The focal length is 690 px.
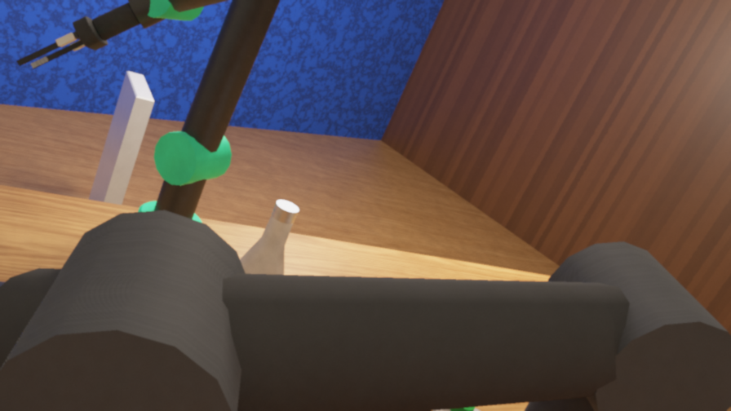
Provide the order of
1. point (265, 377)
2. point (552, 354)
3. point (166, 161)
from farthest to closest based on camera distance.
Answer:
point (166, 161), point (552, 354), point (265, 377)

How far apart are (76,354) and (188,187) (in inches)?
32.73

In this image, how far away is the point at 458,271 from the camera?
1.519 metres

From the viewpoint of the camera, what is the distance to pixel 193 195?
43.24 inches

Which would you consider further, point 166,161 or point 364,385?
point 166,161

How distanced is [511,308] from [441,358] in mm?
64

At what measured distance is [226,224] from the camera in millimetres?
1266

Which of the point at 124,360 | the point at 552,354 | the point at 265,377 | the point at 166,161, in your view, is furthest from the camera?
the point at 166,161

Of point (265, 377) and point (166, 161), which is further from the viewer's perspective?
point (166, 161)

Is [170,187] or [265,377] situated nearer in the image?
[265,377]

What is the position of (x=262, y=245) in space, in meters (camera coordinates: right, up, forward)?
(-0.130, -0.050, 0.867)

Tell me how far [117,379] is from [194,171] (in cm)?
78.8

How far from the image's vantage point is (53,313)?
0.959 ft

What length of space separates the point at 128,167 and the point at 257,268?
1.672m

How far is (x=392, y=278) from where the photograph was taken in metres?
0.418

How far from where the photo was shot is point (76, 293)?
300mm

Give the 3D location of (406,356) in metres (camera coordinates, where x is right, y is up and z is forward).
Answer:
(0.022, -0.082, 0.374)

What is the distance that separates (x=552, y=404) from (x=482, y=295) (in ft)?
0.517

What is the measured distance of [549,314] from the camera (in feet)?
1.426

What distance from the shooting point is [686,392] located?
0.472 meters

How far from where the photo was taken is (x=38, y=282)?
0.347 metres

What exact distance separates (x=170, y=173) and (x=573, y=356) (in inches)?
30.59

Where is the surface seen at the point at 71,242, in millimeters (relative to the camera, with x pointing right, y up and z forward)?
(-433, -55, 1015)
